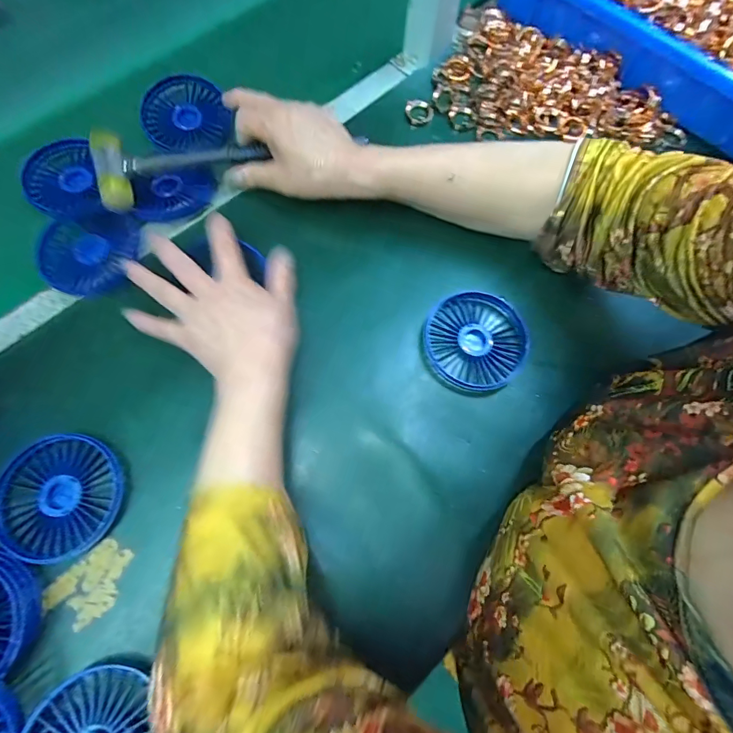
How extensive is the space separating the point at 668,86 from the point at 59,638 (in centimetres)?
72.1

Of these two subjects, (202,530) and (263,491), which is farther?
(263,491)

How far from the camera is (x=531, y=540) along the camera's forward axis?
0.23m

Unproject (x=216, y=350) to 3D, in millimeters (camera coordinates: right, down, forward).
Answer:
(-112, -12, 303)

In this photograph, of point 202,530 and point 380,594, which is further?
point 380,594

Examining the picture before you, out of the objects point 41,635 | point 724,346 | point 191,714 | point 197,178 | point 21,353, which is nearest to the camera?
point 191,714

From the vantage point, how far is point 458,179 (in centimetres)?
32.6

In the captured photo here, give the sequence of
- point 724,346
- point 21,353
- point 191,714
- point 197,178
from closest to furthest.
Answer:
point 191,714
point 724,346
point 21,353
point 197,178

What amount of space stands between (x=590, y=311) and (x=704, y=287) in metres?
0.12

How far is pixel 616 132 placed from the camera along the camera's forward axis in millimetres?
419

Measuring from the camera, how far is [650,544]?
18.2cm

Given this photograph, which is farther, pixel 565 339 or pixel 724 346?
pixel 565 339

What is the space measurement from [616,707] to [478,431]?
7.69 inches

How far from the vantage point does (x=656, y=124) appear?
0.42 m

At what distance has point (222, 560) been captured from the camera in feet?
0.74

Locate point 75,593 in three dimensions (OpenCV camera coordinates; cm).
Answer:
(-20.8, 16.2, 28.9)

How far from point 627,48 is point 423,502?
49.2cm

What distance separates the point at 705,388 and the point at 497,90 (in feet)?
1.21

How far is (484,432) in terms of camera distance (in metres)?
0.33

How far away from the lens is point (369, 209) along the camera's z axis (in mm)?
380

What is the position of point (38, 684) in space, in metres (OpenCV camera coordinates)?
(-0.220, 0.213, 0.271)

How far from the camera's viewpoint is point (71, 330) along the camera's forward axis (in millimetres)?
343

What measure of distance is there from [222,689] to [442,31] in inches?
24.76
